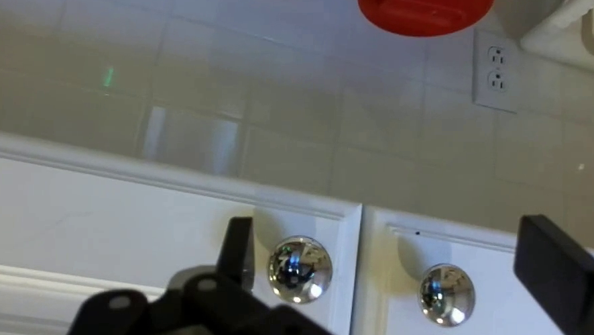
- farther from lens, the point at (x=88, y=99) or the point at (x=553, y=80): the point at (x=553, y=80)
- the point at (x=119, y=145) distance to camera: 56cm
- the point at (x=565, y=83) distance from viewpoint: 76cm
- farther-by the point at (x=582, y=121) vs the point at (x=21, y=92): 21cm
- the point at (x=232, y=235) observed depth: 14cm
